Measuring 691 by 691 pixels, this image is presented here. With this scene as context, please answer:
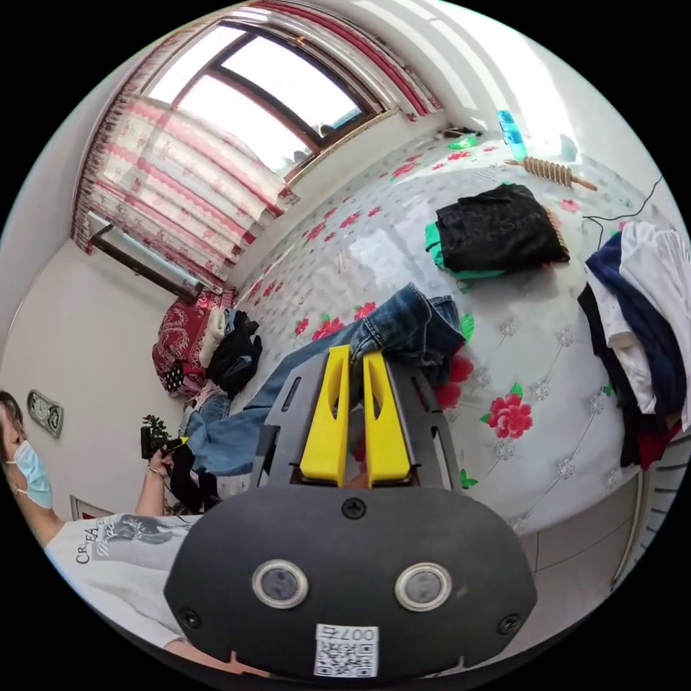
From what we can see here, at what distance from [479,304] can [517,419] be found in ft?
0.821

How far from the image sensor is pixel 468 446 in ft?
0.957

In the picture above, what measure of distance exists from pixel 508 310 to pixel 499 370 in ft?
0.429

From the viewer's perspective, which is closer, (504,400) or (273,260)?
(504,400)

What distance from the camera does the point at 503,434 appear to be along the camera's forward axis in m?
0.261

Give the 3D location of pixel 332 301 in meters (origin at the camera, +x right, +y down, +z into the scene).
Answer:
(-0.052, -0.198, 0.754)

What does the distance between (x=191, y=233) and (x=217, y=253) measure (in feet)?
1.166

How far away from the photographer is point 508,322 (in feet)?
1.058

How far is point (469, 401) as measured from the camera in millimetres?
324

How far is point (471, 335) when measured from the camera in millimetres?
368

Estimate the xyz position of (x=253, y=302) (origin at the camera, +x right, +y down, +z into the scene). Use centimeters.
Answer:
(-77.0, -42.5, 154.5)

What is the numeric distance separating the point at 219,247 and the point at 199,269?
37.3 centimetres

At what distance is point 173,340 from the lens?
148.7 cm

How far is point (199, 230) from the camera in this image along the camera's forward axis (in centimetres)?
141.6

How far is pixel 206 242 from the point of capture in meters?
1.536

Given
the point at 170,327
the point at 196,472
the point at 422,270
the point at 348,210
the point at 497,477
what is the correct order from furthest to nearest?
the point at 170,327 → the point at 348,210 → the point at 196,472 → the point at 422,270 → the point at 497,477

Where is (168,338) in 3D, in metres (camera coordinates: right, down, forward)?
(-1.675, -0.144, 1.456)

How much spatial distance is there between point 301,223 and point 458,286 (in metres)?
1.673

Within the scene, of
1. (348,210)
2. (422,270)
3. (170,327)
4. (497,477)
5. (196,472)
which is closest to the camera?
(497,477)

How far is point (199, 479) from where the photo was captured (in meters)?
0.802

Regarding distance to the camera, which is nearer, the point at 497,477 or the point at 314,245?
the point at 497,477

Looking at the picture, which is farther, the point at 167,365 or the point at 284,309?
the point at 167,365

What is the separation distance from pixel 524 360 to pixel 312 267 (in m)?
1.036
